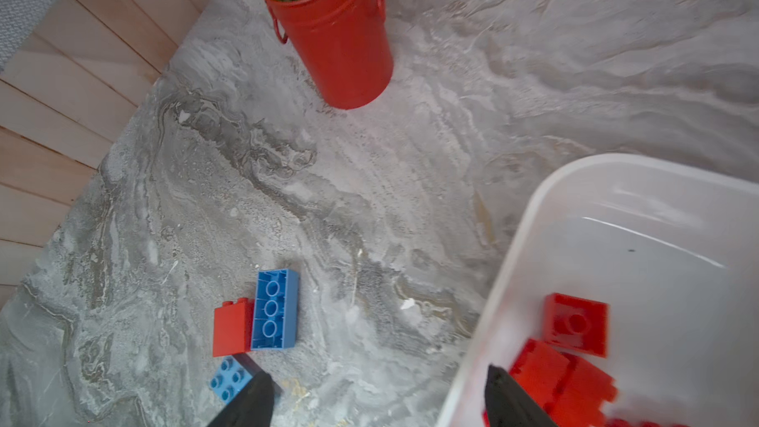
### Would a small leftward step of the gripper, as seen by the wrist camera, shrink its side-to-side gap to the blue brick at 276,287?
yes

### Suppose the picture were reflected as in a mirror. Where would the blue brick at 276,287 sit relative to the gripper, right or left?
right

